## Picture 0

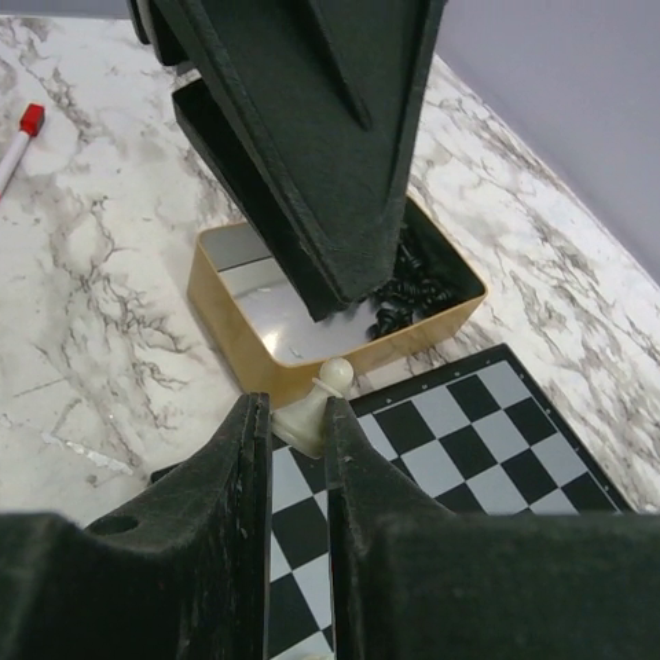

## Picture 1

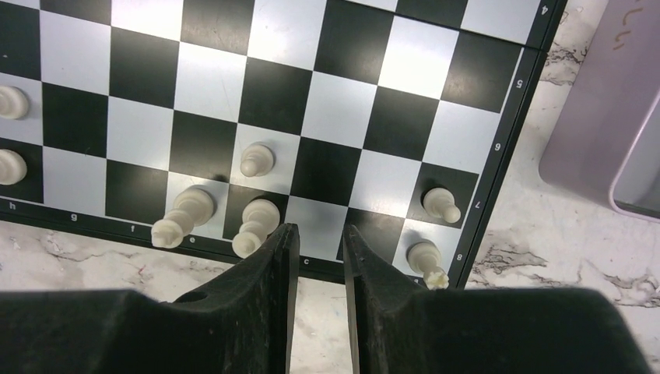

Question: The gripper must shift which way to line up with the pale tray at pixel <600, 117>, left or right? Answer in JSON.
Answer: {"answer": "right"}

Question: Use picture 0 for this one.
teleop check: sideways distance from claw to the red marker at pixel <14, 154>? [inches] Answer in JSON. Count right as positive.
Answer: {"right_in": -8.6}

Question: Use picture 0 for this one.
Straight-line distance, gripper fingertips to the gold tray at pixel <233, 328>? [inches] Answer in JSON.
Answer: {"answer_in": 9.0}

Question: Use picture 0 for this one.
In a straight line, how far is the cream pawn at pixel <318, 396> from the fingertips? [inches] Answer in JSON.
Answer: {"answer_in": 0.3}

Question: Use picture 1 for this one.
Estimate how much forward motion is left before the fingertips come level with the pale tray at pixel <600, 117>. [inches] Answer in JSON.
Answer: {"answer_in": 1.8}

